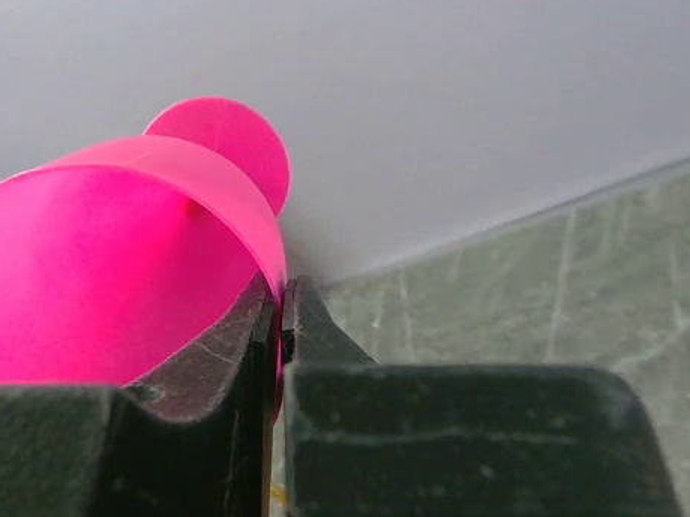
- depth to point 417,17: 61 cm
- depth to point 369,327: 82 cm
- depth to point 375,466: 3 cm
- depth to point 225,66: 68 cm
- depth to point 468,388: 4 cm
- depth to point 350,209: 83 cm
